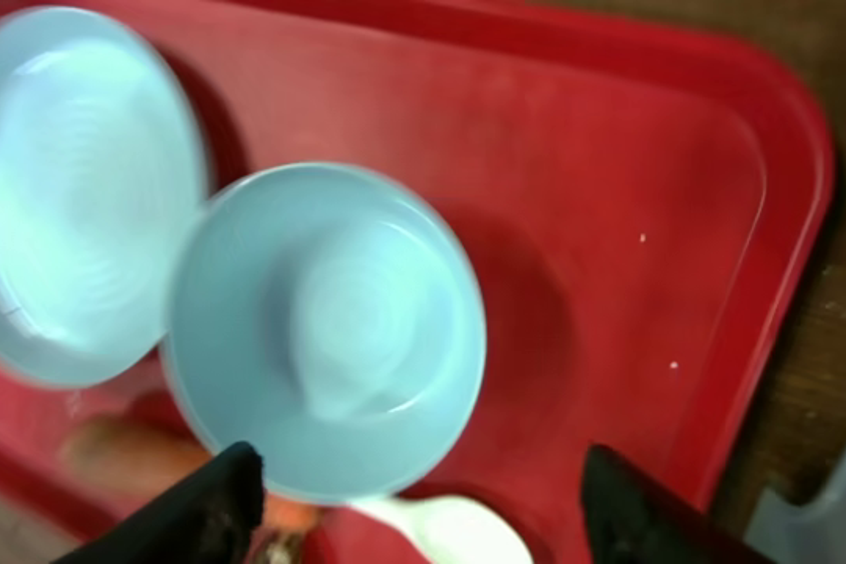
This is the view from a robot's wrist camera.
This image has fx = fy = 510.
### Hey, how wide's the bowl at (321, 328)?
Roughly 120 millimeters.

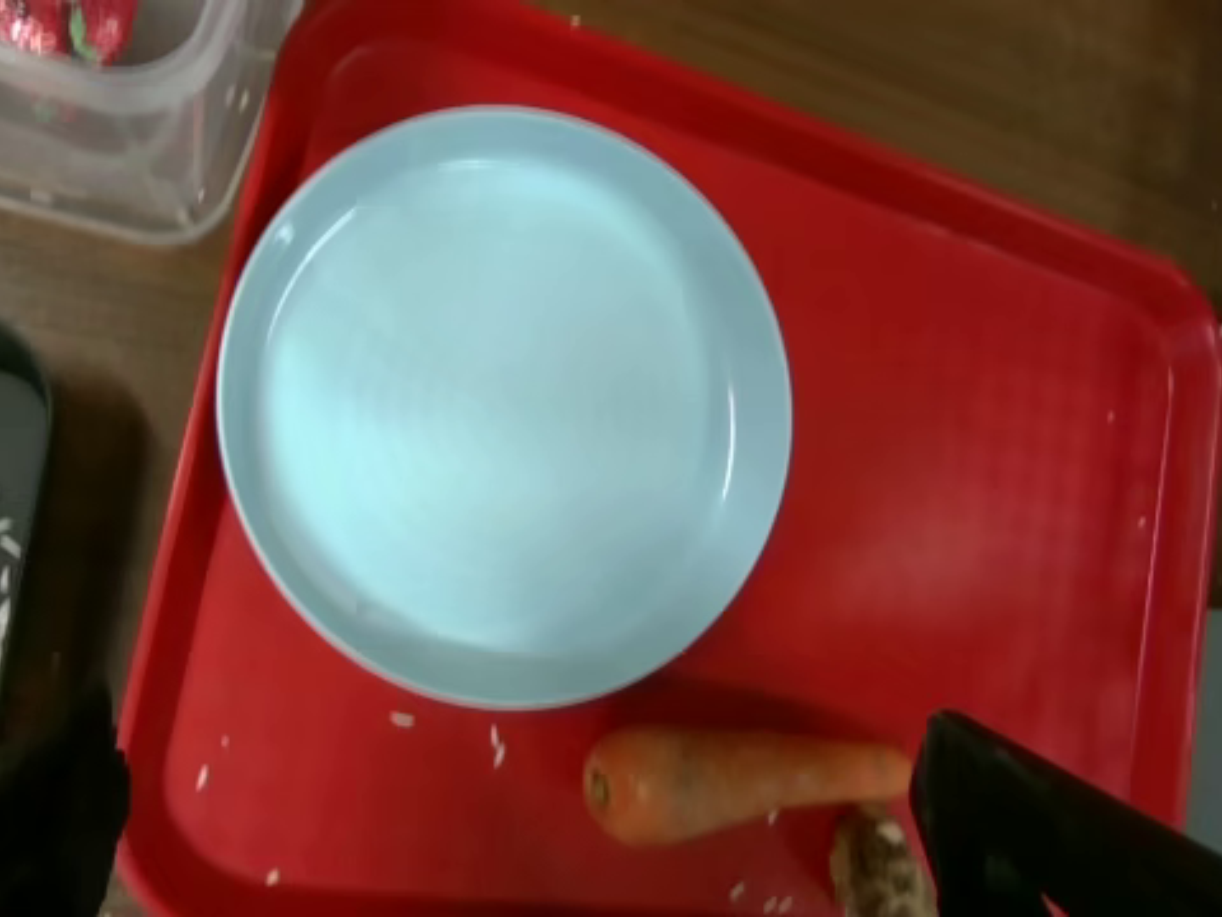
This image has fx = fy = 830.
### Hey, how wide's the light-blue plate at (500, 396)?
Roughly 186 millimeters.

